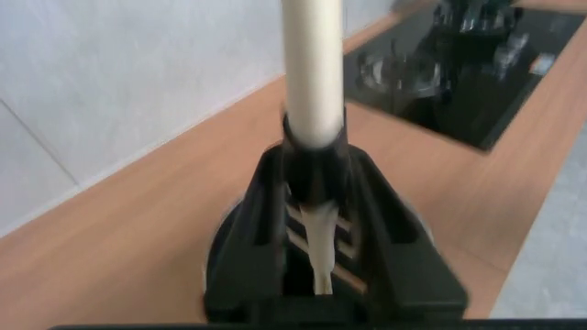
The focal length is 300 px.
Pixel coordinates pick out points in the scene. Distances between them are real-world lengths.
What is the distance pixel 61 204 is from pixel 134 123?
0.189 m

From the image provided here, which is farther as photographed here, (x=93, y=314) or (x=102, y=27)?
(x=102, y=27)

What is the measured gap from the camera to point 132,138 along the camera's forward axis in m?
0.592

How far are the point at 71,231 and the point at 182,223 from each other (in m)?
0.179

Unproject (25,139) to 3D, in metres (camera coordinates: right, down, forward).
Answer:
(-0.421, -0.045, 0.466)

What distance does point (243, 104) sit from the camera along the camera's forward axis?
707mm

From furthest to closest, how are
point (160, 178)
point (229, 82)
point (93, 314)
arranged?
point (229, 82) > point (160, 178) > point (93, 314)

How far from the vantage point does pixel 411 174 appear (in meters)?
0.504

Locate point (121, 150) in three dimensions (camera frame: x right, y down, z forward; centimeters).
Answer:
(-33.7, -3.5, 58.7)

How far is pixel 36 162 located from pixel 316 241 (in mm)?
572

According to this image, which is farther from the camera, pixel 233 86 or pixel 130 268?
pixel 233 86

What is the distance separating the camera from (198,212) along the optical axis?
47.3 centimetres

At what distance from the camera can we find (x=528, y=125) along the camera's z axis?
55.0 cm

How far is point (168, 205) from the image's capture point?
48.7 centimetres

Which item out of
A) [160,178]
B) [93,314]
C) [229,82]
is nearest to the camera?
[93,314]

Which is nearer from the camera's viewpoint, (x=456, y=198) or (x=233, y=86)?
(x=456, y=198)

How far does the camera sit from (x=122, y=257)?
0.423 m

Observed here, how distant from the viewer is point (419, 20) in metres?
0.919

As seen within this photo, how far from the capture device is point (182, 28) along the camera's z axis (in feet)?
1.857

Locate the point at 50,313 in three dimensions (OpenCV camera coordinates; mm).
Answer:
(-303, 182, 371)

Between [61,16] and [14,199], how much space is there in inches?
12.14

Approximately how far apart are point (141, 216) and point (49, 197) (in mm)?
200

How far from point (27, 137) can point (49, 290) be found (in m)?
0.244
